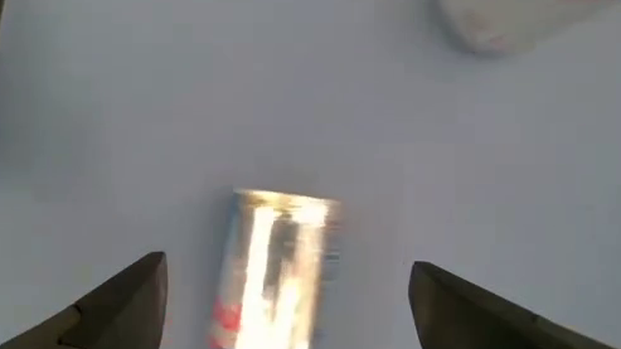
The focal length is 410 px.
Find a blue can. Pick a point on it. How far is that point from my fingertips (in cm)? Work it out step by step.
Where the fingertips would meet: pixel (298, 280), depth: about 10.9 cm
Blue can: pixel (272, 303), depth: about 16.0 cm
Ahead = object depth - fingertip depth = 16.0 - 10.9 = 5.1 cm
Right of the fingertips: about -0.5 cm
Down from the fingertips: about 1.8 cm
Straight-line distance = sqrt(ahead^2 + right^2 + down^2) = sqrt(5.1^2 + (-0.5)^2 + 1.8^2) = 5.4 cm
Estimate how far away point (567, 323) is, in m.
0.23
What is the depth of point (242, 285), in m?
0.16
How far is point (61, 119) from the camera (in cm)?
19.1
